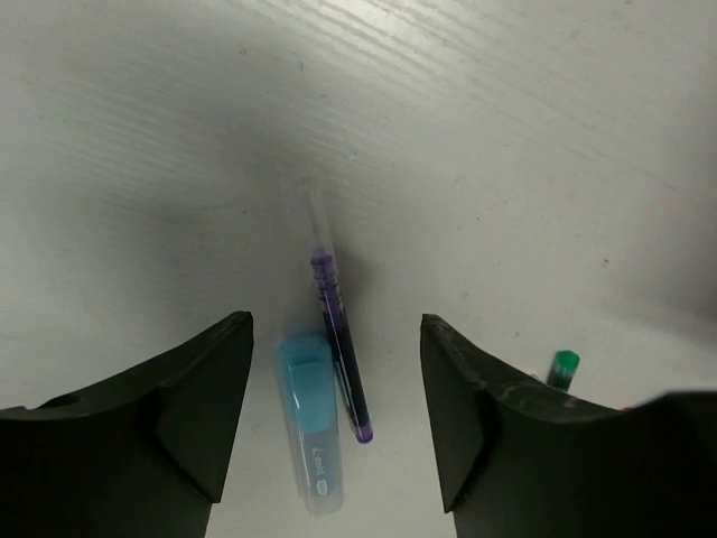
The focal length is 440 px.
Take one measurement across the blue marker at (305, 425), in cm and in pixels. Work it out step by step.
Real size: about 2.4 cm
Edges: (288, 427), (337, 423)
Size in the image = sqrt((337 - 288)^2 + (427 - 423)^2) = 49 px
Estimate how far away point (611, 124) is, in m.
0.173
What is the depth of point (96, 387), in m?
0.085
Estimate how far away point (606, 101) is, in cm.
16.8
